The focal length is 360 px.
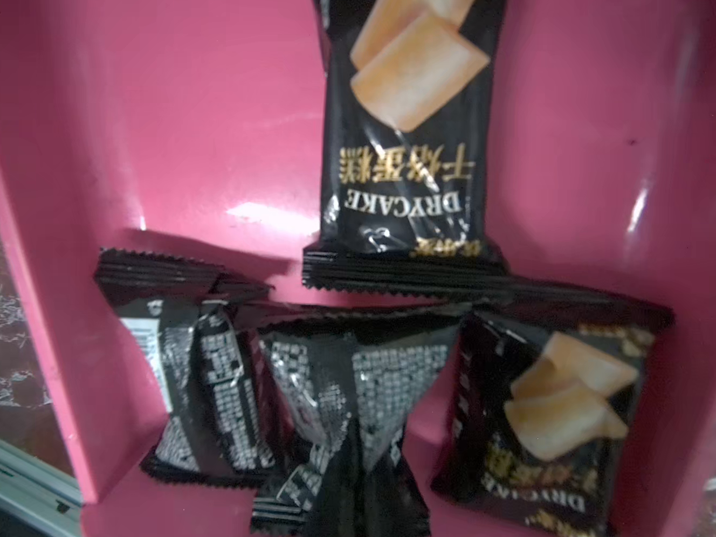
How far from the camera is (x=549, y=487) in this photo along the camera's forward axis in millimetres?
99

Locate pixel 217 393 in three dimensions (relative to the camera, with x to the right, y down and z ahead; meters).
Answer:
(-0.042, 0.035, 0.109)

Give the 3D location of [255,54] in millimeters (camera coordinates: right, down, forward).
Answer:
(-28, -54, 97)

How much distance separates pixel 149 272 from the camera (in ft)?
0.352

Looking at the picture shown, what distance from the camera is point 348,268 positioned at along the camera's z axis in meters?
0.097

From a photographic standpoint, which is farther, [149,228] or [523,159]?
[149,228]

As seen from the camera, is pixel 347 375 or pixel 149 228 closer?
pixel 347 375

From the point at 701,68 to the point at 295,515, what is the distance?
145mm

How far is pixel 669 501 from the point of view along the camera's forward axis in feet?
0.289

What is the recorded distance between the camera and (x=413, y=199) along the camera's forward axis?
0.285 feet

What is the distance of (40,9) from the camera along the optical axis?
91 mm

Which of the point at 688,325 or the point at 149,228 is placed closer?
the point at 688,325

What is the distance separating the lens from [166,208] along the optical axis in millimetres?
114

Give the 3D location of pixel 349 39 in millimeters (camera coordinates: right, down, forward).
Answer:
(-2, -47, 80)

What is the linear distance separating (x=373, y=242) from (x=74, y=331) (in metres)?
0.093

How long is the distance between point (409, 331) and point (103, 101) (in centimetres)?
10.5

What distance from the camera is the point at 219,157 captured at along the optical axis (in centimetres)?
10.8

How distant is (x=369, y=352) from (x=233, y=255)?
0.195ft

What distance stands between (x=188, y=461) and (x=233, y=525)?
2.3cm

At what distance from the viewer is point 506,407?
9.7cm
